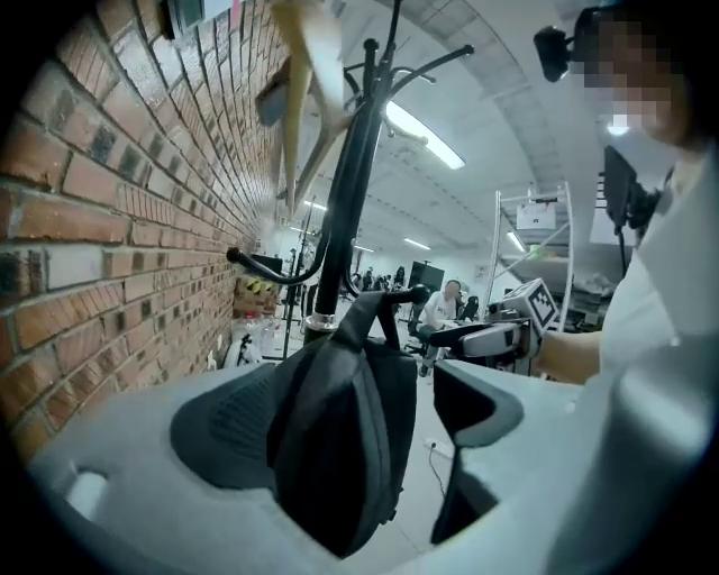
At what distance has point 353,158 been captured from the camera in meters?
0.225

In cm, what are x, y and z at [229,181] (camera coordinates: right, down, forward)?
(-63.3, -51.0, 62.4)

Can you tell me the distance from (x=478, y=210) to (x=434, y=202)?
91.8cm

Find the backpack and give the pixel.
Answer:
(336, 439)

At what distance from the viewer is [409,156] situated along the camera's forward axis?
205.5cm

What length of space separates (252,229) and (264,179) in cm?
53.2

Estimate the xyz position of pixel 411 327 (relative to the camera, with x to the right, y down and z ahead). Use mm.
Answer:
(736, 592, 2334)

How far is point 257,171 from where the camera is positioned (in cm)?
104.6

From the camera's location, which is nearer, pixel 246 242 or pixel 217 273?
pixel 217 273

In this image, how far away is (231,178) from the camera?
637 mm

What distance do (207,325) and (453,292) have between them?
8.508 ft

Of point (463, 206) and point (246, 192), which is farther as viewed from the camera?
point (463, 206)

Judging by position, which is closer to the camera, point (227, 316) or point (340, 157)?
point (340, 157)

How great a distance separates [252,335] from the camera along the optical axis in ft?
4.537

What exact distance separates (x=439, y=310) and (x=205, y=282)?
2.389 meters

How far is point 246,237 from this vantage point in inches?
54.56

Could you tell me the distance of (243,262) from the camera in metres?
0.194

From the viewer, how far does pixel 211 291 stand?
29.50 inches
